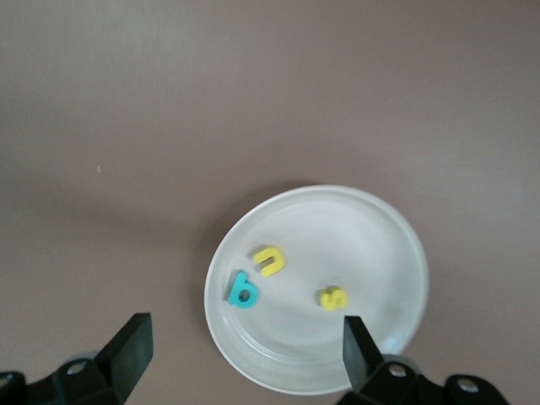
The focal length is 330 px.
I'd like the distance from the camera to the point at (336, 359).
Approx. 32.0 centimetres.
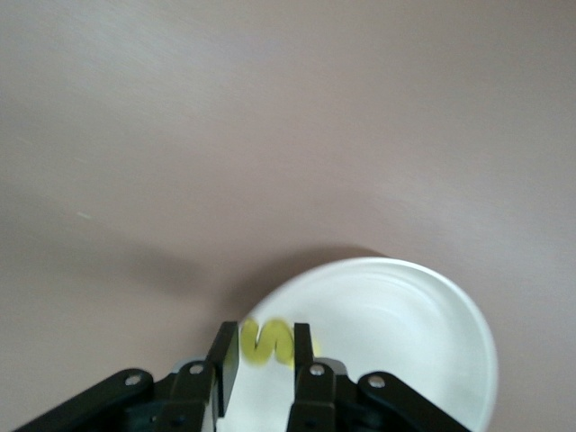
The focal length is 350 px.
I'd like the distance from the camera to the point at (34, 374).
Approx. 22.2 centimetres.
